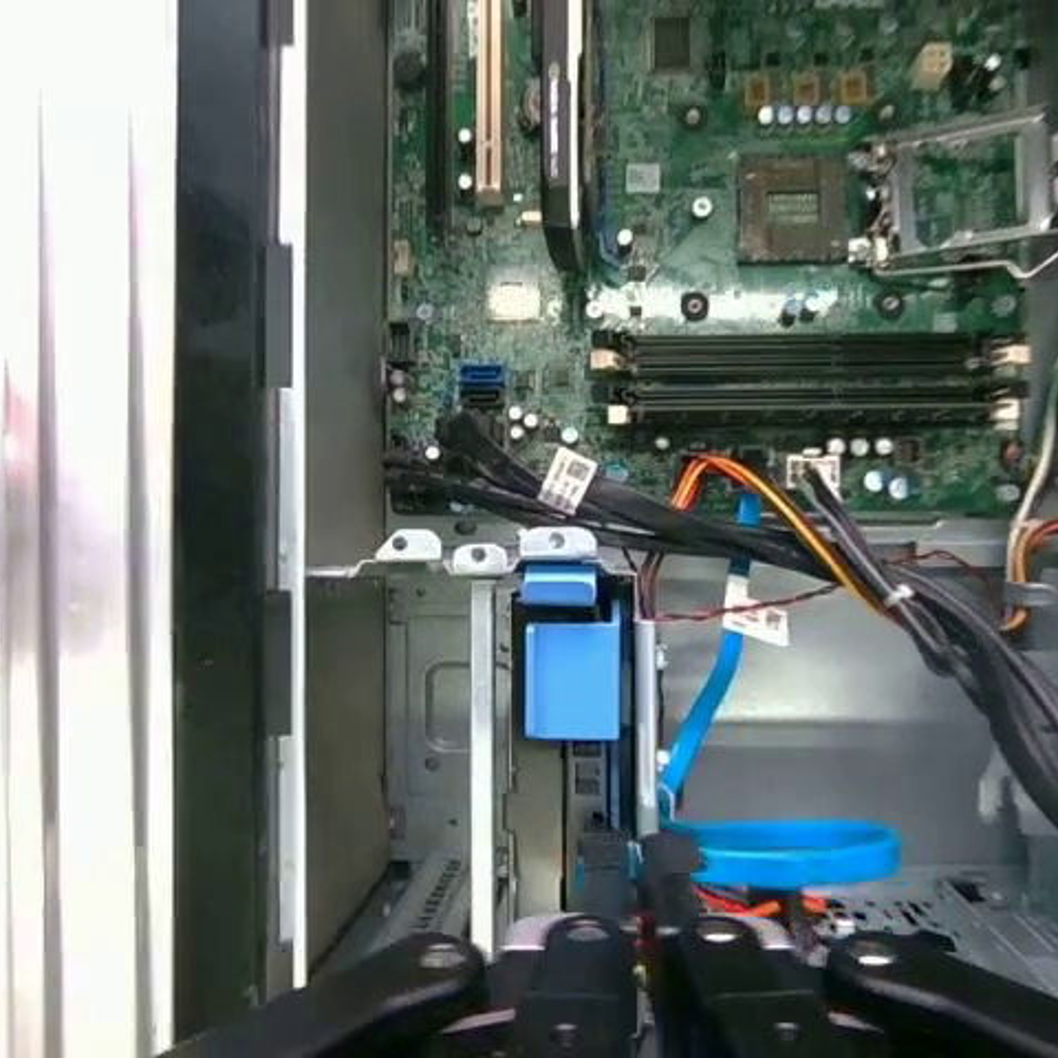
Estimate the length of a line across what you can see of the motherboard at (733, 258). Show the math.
Real size ≈ 21.9 cm
Edges: (391, 258), (966, 258)
Size in the image = 966 - 391 = 575 px
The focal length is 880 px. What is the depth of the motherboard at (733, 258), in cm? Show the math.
Distance = focal length · real size / size in the image = 880 · 21.9 / 575 = 33.5 cm
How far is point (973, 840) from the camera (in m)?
0.35
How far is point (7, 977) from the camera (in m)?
0.37
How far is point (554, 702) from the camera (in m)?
0.20
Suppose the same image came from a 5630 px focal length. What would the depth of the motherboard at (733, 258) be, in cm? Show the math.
Distance = focal length · real size / size in the image = 5630 · 21.9 / 575 = 214.4 cm
